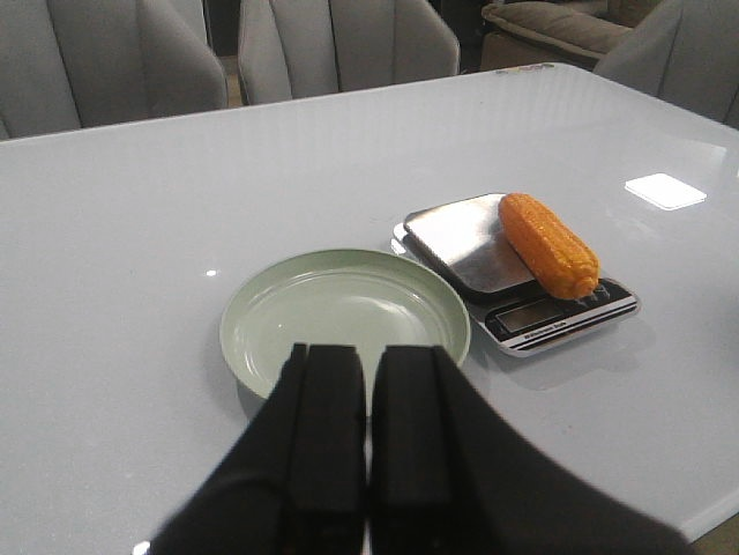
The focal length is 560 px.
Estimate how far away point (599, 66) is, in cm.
108.6
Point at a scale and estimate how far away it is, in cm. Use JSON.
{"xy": [457, 239], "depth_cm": 53.6}
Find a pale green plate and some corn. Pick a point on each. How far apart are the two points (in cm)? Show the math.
Pale green plate: at (371, 301), depth ≈ 50.5 cm
Corn: at (560, 260), depth ≈ 45.3 cm
Gap across the image ≈ 15.5 cm
Depth gap = 50.5 - 45.3 = 5.2 cm
Total distance = √(gap across the image² + depth gap²) = √(15.5² + 5.2²) = 16.3 cm
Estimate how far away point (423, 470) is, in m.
0.081
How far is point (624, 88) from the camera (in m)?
1.023
